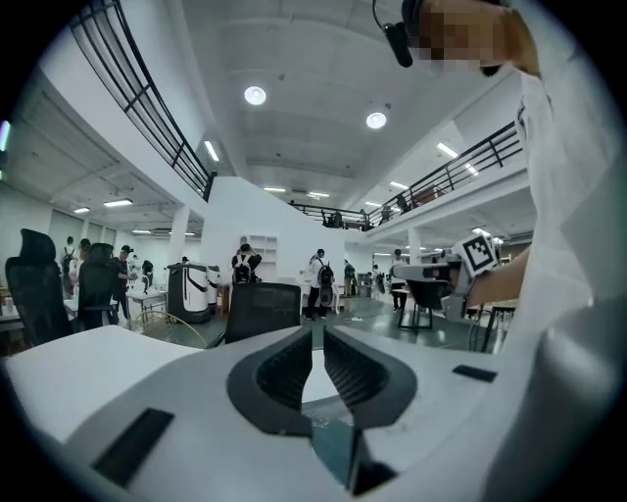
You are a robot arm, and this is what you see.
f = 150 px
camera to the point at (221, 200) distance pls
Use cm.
Approximately 363.5 centimetres
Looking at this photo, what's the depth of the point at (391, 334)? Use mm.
Approximately 2247 millimetres
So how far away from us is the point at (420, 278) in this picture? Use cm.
Approximately 24.3 centimetres
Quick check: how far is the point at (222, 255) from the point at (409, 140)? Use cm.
Approximately 649.3 centimetres
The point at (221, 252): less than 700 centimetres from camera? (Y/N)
Y
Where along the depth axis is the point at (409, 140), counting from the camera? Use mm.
Approximately 3561 millimetres
